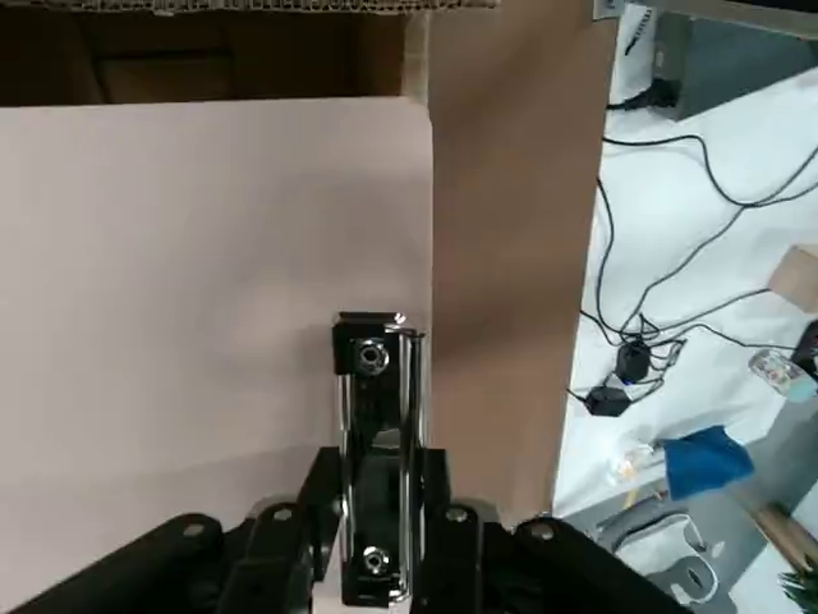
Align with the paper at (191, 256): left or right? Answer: Left
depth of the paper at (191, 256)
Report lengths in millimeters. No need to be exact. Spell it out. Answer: One hundred forty-six millimetres
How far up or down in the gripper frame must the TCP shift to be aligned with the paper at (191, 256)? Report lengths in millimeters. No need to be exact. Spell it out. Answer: Up: sixty-eight millimetres
